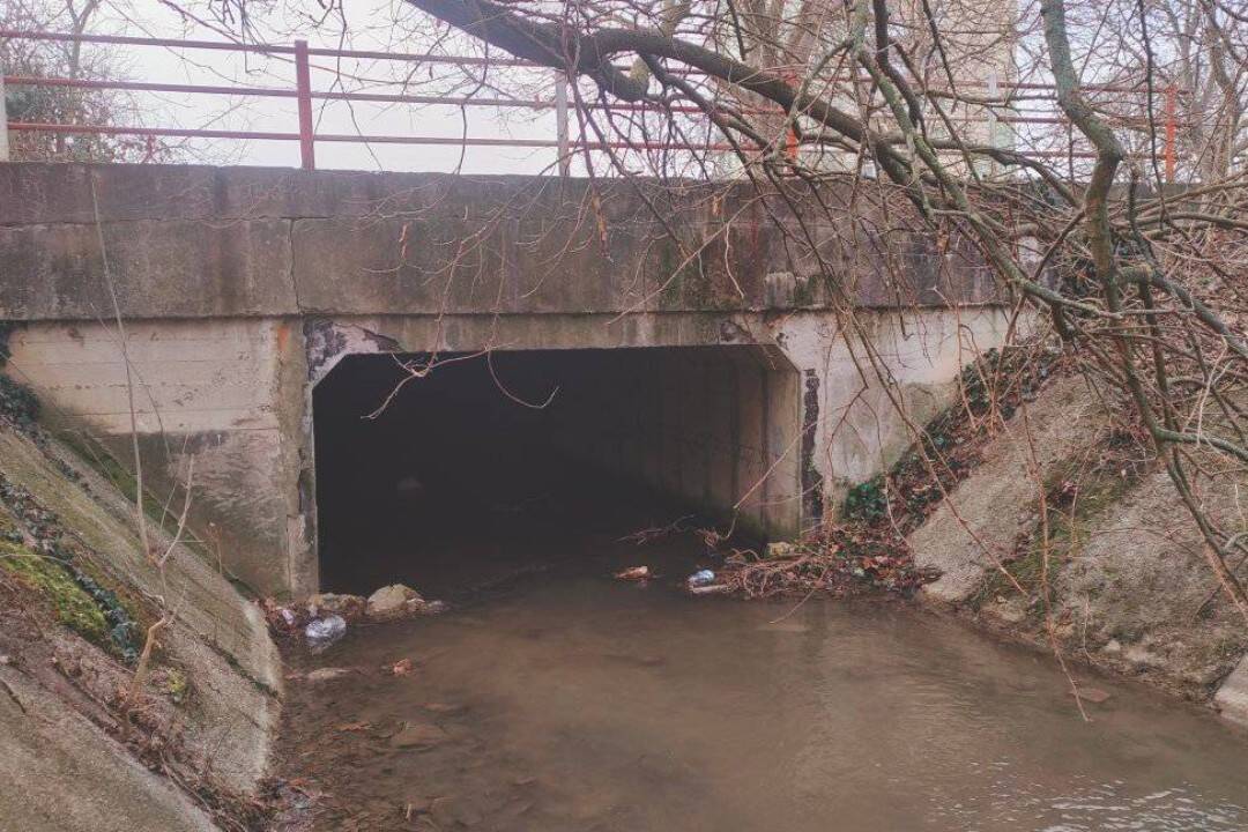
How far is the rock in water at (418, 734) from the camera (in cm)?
544.1
